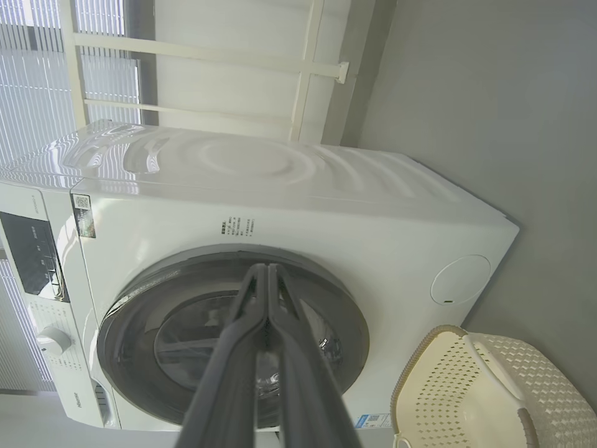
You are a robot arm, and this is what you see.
Query: Point to the basket, then give the depth in inches. If something is missing from the image, reply "can't see it".
Result: (x=484, y=392), 22.6 inches
Query: what is distance of the spot at (x=323, y=257) to the camera
Give it in inches.
Result: 18.9
Query: What's the distance between the spot at (x=81, y=87) and the machine at (x=296, y=206)? Give it in inches. If something is missing from the image, reply "can't see it".
Result: 41.1
